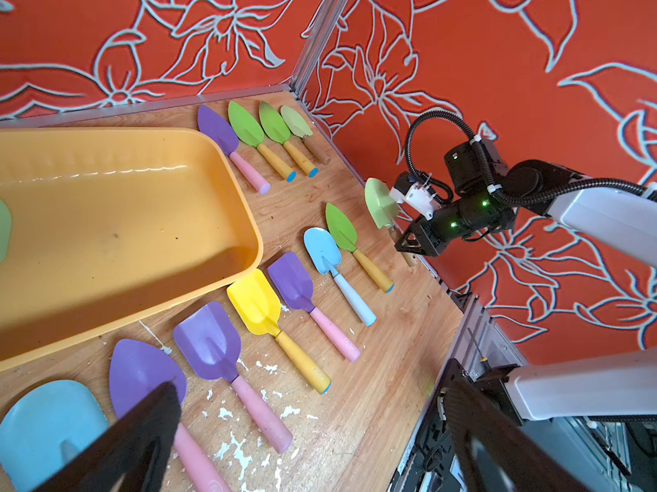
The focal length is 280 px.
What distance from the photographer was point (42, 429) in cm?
25.8

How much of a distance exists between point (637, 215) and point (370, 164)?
531 mm

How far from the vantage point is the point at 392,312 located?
58.6cm

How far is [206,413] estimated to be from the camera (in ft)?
1.127

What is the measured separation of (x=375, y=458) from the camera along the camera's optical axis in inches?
17.17

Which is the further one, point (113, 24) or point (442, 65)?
point (442, 65)

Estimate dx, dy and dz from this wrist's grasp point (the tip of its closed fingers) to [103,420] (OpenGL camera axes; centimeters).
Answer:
(-23.4, -12.6, -18.7)

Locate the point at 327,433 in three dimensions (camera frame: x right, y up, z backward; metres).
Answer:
(-0.003, -0.259, -0.415)

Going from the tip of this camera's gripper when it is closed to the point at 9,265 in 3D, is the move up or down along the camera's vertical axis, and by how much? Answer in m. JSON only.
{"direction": "up", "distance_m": 0.027}

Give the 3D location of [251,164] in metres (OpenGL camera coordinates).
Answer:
(-0.161, 0.159, -0.559)

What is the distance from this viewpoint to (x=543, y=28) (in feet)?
1.550

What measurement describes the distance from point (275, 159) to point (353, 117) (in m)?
0.298

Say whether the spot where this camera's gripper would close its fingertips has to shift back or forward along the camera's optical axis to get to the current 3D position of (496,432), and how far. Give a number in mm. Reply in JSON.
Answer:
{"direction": "back", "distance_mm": 22}

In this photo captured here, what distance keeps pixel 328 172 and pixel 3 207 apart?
1.814 feet

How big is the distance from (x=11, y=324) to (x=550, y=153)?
32.93 inches

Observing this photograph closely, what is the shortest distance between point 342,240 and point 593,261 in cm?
49.2

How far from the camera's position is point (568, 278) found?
24.30 inches

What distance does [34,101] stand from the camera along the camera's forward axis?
377mm

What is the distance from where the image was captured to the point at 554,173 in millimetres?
378

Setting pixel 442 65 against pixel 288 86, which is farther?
pixel 288 86

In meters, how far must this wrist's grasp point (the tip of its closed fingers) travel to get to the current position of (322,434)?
0.376

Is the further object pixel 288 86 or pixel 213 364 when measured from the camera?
pixel 288 86

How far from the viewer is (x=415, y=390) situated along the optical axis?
0.530 meters

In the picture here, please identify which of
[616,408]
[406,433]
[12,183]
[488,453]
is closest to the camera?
[488,453]

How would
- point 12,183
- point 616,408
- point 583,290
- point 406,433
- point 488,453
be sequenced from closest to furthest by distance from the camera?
point 488,453 < point 12,183 < point 616,408 < point 406,433 < point 583,290

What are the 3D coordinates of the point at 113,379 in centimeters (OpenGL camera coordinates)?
(-24.2, -14.0, -29.9)

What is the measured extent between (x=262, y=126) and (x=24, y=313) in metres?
0.498
